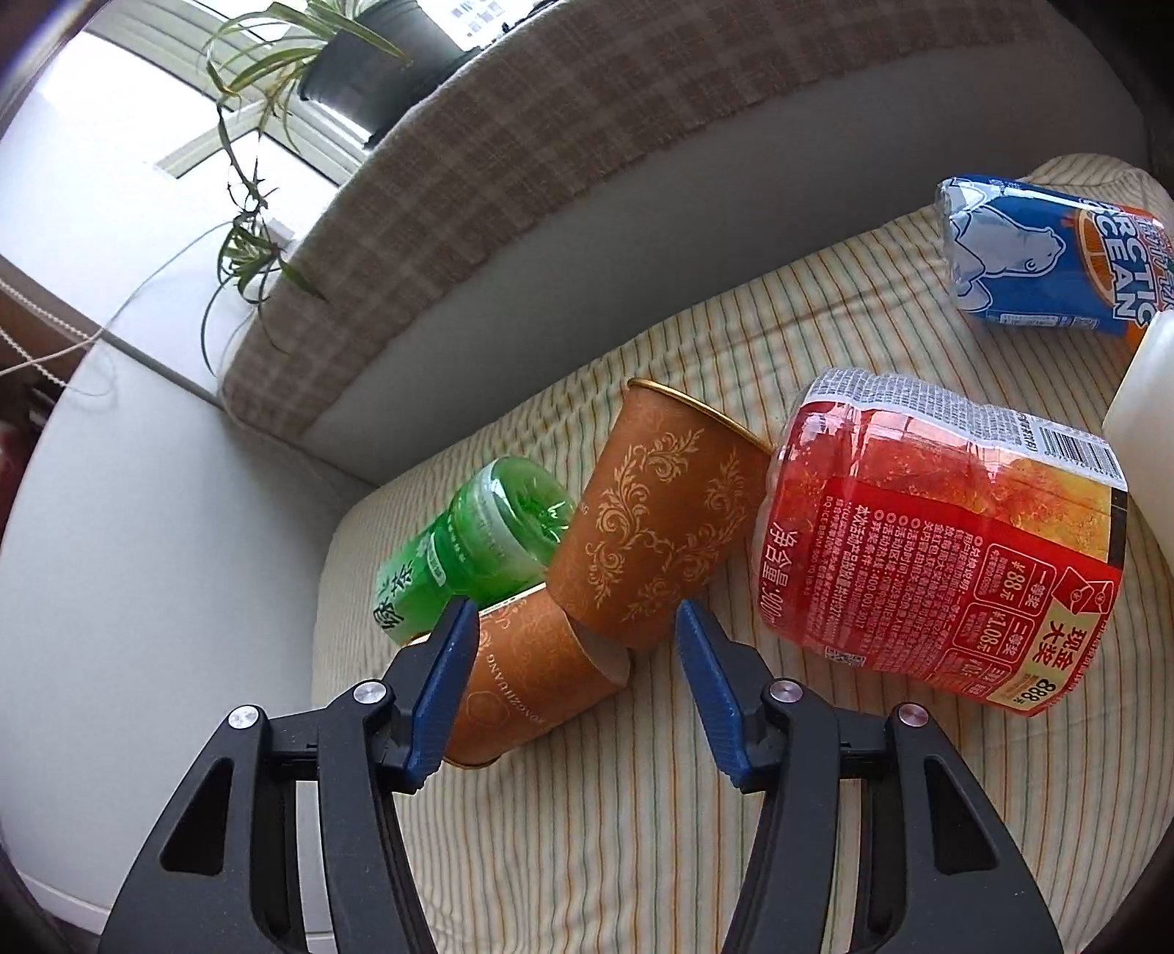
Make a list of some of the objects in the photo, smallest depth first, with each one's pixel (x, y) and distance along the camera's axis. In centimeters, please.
- brown paper cup: [676, 483], 13.9 cm
- brown paper cup: [535, 670], 15.4 cm
- green plastic bottle: [497, 539], 18.4 cm

